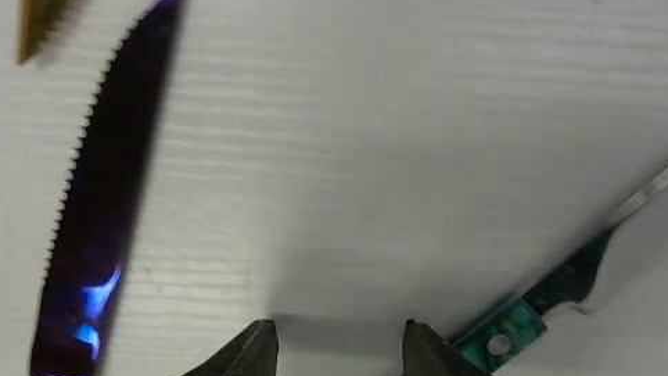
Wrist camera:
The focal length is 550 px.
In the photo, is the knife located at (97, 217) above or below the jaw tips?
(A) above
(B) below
(A) above
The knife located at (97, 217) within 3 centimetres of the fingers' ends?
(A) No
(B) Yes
(A) No
